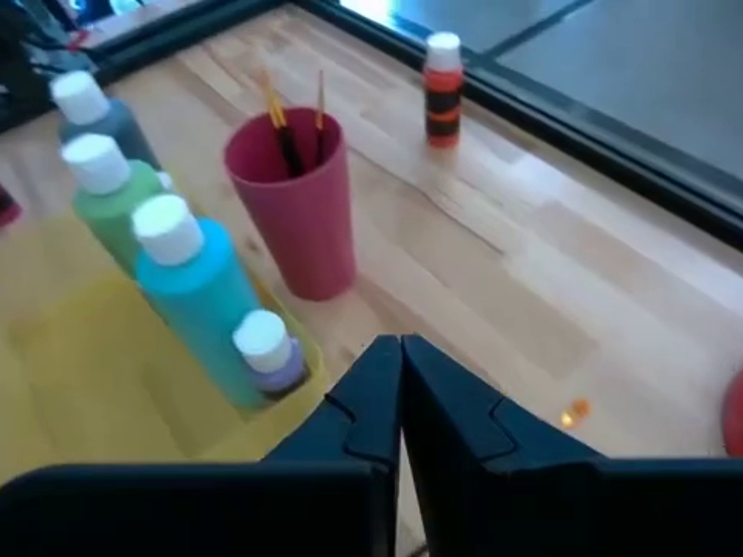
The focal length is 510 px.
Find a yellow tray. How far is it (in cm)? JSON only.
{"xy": [90, 392], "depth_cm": 36.5}
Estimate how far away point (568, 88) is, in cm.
190.0
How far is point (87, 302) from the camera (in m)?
0.42
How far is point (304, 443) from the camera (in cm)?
6.3
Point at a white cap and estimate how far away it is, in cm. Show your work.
Pixel: (166, 225)
Edge pixels: (149, 200), (185, 262)
Size in pixels = √((185 − 149)² + (262 − 200)²) = 72 px
Actual size ≈ 3.3 cm
Distance from the camera = focal length × actual size ÷ size in pixels = 510 × 3.3 ÷ 72 = 23.4 cm
